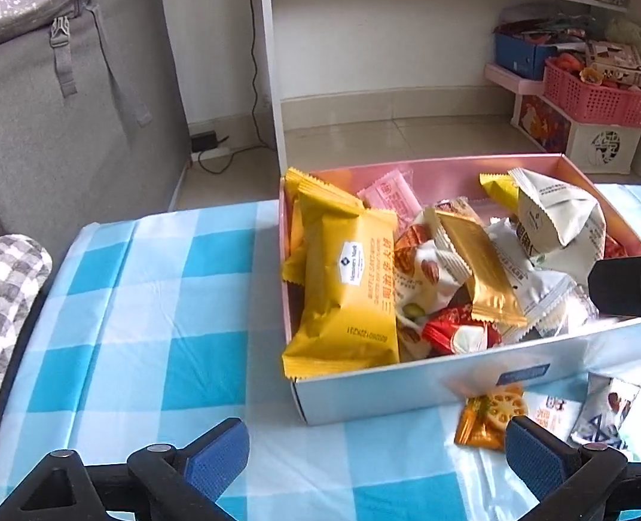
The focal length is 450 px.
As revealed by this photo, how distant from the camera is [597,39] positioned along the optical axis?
0.912 meters

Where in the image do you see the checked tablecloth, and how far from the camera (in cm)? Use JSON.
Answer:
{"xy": [156, 321], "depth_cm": 30.4}

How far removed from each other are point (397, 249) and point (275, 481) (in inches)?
5.84

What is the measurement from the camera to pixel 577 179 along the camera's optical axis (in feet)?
1.091

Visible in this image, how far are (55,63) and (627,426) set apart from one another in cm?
64.5

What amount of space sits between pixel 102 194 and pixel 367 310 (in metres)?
0.497

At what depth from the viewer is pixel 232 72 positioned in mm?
1087

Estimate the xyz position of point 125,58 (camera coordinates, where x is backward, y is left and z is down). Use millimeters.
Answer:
(-658, 339, -349)

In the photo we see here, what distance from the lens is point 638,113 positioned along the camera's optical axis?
86.5 centimetres

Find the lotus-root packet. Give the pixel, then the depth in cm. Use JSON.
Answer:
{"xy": [488, 417], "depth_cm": 22.0}

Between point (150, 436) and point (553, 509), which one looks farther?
point (150, 436)

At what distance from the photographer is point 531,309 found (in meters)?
0.252

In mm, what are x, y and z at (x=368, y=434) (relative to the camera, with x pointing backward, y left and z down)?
(-229, -25, 94)

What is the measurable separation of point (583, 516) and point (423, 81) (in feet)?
4.352

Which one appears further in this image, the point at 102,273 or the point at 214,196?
the point at 214,196

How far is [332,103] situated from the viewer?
1228mm

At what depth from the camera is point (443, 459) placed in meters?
0.213

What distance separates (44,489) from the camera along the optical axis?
0.074 metres

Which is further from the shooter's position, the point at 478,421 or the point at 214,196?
the point at 214,196
